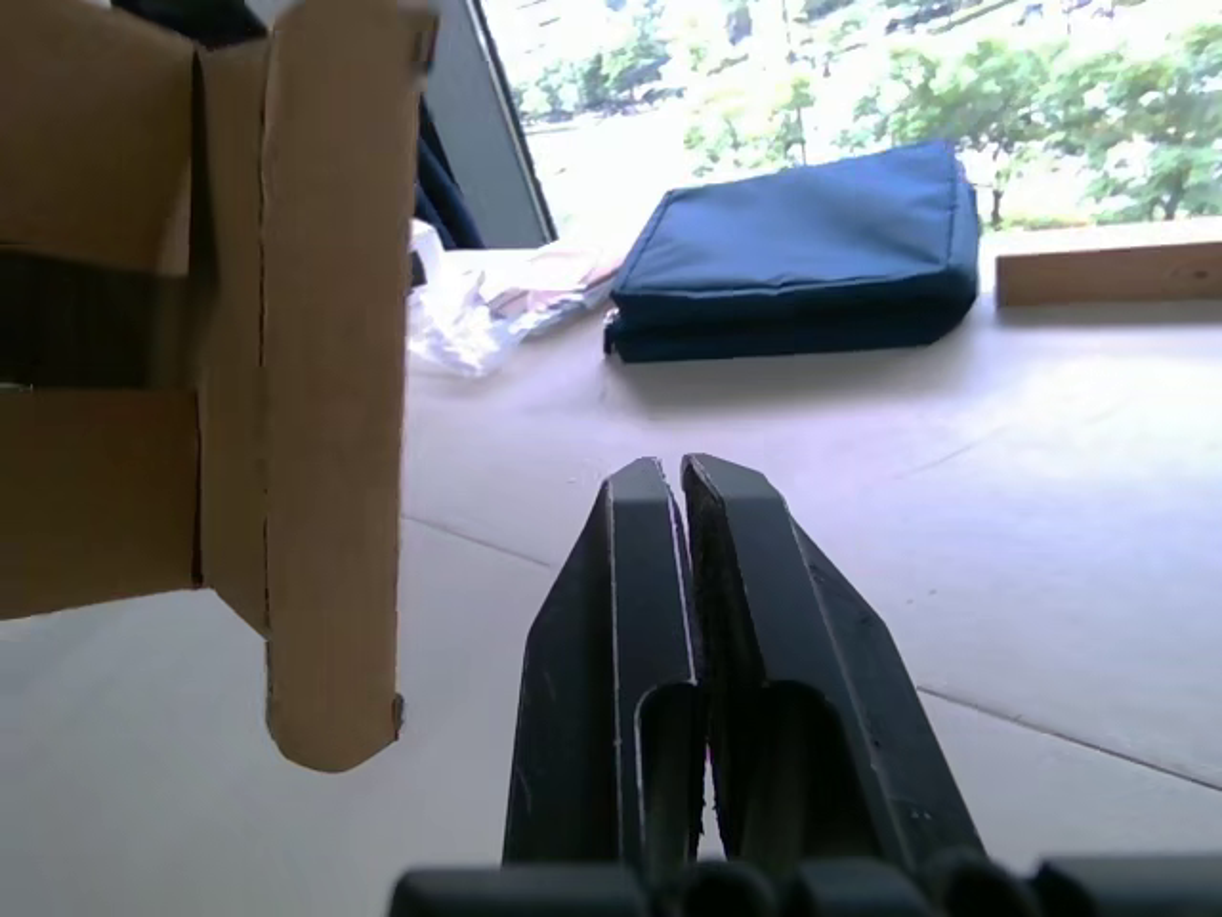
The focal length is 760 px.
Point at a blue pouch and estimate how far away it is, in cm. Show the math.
Position in the image: (802, 258)
Edge pixels: (623, 265), (977, 240)
Span in the image = √((977 - 623)² + (265 - 240)²) = 355 px
Real span ≈ 21.0 cm
Depth = focal length · real span / span in the image = 760 · 21.0 / 355 = 45.0 cm
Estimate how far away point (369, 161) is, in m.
0.077
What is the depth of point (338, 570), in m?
0.084
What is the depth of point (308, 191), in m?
0.076
